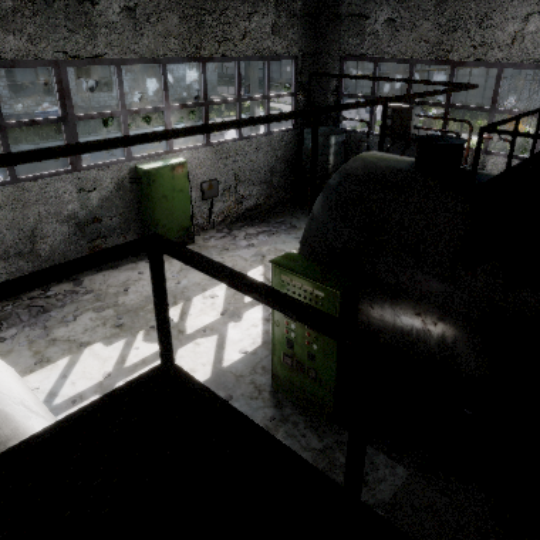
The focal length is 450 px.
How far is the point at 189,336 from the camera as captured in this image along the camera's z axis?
31.0ft

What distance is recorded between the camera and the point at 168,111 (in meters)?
12.1

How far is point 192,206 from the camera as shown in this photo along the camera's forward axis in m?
13.3

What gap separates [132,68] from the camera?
35.1 metres

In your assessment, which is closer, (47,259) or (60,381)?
(60,381)

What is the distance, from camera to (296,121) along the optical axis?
15.9 meters

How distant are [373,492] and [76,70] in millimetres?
42930

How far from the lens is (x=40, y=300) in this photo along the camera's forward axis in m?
10.4

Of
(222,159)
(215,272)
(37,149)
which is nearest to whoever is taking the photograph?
(215,272)

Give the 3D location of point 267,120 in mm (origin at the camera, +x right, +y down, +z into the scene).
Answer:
(-24, -2171, 6386)

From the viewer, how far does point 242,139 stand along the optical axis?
47.0ft

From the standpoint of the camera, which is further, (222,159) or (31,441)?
(222,159)

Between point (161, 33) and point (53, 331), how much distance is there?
7.55 meters

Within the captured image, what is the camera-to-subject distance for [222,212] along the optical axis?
1468 cm

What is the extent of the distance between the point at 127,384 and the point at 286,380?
5638 millimetres

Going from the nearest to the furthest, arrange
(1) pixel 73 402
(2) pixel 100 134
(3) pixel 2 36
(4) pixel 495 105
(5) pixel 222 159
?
(1) pixel 73 402 < (3) pixel 2 36 < (4) pixel 495 105 < (5) pixel 222 159 < (2) pixel 100 134

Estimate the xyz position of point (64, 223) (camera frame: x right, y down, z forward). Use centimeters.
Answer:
(-491, -115, 1106)

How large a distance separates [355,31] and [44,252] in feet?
37.4

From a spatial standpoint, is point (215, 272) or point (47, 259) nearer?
point (215, 272)

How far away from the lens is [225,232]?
14.2m

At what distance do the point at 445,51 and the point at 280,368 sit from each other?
10.5 m

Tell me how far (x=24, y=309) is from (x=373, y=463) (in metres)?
7.75

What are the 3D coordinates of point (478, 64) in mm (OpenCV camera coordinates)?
(5814, -5750, 12057)
